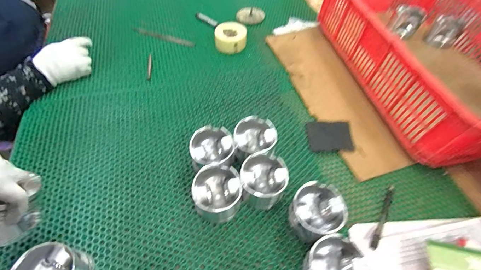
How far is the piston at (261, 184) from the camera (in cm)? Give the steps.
Edge pixels: (265, 152), (265, 210)
Actual size ≈ 11.2 cm
Apparent size = 210 - 152 = 58 px
Focal length ≈ 250 px
Distance = focal length · actual size / apparent size = 250 · 11.2 / 58 = 48.3 cm
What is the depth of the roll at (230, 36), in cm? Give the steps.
Edge pixels: (230, 21), (230, 54)
Actual size ≈ 10.5 cm
Apparent size = 54 - 21 = 33 px
Distance = focal length · actual size / apparent size = 250 · 10.5 / 33 = 79.5 cm
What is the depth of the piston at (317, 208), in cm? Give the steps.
Edge pixels: (311, 180), (311, 243)
Actual size ≈ 11.3 cm
Apparent size = 243 - 180 = 63 px
Distance = focal length · actual size / apparent size = 250 · 11.3 / 63 = 44.8 cm
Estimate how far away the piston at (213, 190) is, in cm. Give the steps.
Edge pixels: (216, 164), (216, 223)
Actual size ≈ 11.2 cm
Apparent size = 223 - 164 = 59 px
Distance = focal length · actual size / apparent size = 250 · 11.2 / 59 = 47.5 cm
